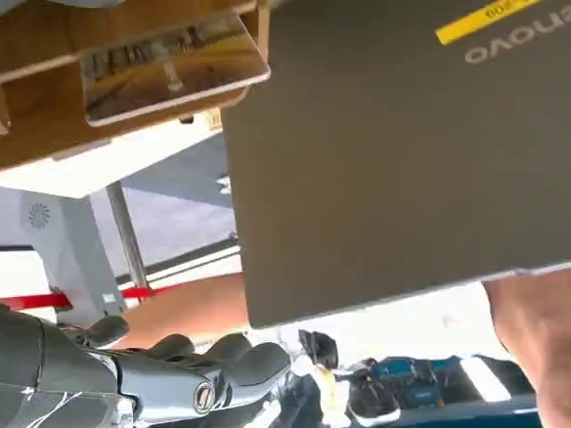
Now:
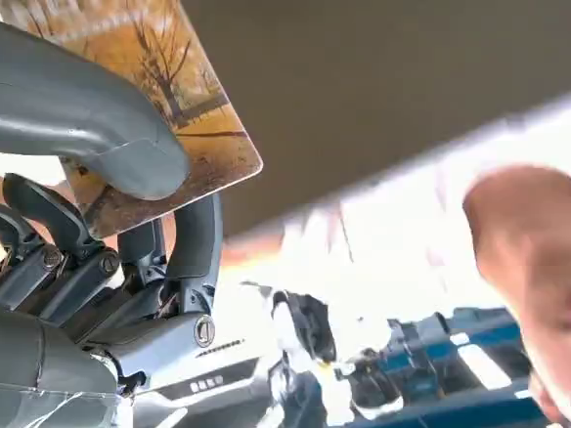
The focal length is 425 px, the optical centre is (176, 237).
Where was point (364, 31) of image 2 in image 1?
[393, 146]
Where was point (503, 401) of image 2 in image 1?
[500, 416]
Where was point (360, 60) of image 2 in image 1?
[387, 174]
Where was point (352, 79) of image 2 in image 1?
[379, 192]
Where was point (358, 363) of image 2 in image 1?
[358, 371]
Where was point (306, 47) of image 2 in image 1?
[339, 148]
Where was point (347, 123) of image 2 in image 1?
[371, 236]
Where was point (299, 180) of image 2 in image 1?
[323, 282]
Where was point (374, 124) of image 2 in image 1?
[396, 242]
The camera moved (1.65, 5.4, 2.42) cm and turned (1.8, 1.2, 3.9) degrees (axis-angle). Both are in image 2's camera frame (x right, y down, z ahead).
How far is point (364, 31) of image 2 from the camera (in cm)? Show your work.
Same point in image 1: (393, 146)
Lens distortion: small
Corrected for the turn = (393, 146) rotated by (-1.8, -1.2, -3.9) degrees = (374, 147)
Shift in y = 147 - 31 = 116 px
Pixels from centre = 147 - 237 = -90 px
Depth = (focal length × move down - pixels from centre × move ahead) / shift = (425 × 5.4 - (-90) × 2.42) / 116 = (2295 - (-217.8)) / 116 = 2512.8 / 116 = 21.7 cm
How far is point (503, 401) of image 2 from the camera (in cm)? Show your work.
Same point in image 1: (500, 416)
Lens distortion: small
Corrected for the turn = (500, 416) rotated by (-1.8, -1.2, -3.9) degrees = (502, 407)
Shift in y = 407 - 401 = 6 px, too small to triangulate
Estimated depth ≈ 346.8 cm
